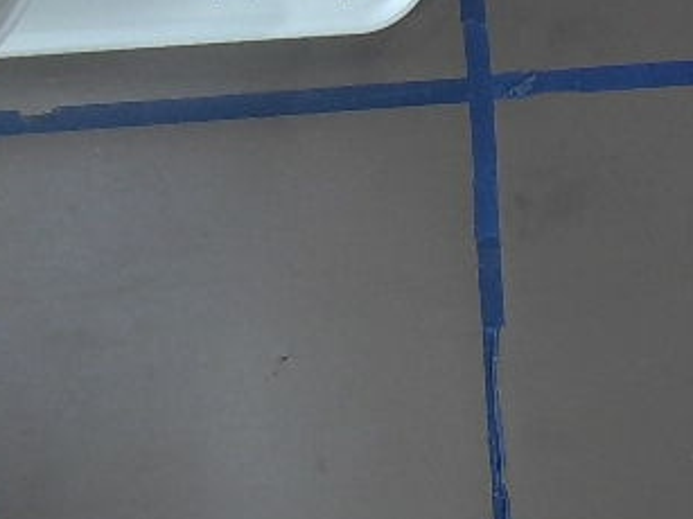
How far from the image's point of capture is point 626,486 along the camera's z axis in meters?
0.458

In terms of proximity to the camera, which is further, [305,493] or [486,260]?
[305,493]

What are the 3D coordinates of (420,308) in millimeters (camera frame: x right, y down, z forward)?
(32, 21, 454)

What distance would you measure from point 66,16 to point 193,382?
0.159 m

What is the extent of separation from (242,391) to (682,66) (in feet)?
0.766

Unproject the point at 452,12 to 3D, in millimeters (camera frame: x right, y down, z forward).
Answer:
(43, -100, 430)

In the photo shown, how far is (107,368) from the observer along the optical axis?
18.63 inches

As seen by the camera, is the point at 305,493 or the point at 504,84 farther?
the point at 305,493

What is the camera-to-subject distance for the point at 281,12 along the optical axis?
0.436 meters

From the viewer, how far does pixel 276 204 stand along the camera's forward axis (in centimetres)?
45.3

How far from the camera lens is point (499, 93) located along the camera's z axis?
1.423 feet

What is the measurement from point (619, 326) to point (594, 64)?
4.38 inches

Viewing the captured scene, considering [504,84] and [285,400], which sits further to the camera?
[285,400]

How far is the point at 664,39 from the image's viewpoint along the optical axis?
16.59 inches

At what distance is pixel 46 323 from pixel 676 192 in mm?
275

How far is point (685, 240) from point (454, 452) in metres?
0.138

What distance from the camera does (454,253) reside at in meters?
0.448

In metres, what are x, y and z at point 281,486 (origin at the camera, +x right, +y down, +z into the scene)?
(-0.030, 0.103, 0.477)

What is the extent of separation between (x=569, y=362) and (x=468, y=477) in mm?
70

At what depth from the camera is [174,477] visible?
481 millimetres

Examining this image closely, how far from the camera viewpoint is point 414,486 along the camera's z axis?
47.0 cm
